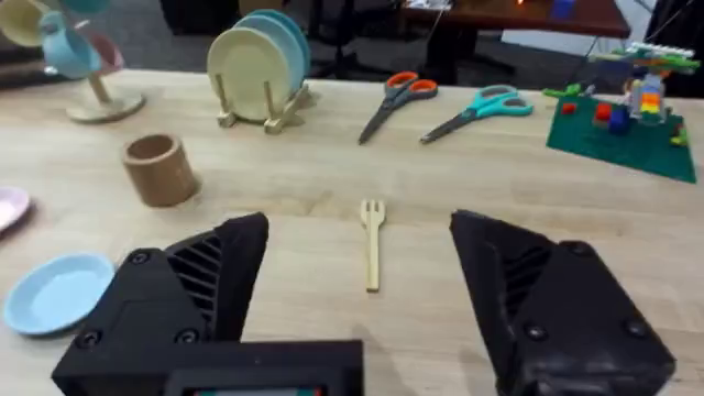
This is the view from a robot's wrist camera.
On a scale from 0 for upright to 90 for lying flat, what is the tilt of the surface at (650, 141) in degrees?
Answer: 89
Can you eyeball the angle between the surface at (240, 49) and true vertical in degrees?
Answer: 12
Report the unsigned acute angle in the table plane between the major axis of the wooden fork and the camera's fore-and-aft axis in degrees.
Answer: 7
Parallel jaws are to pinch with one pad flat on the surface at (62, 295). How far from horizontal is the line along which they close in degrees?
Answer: 90
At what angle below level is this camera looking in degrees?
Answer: 42
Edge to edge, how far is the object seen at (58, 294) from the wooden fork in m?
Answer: 0.216
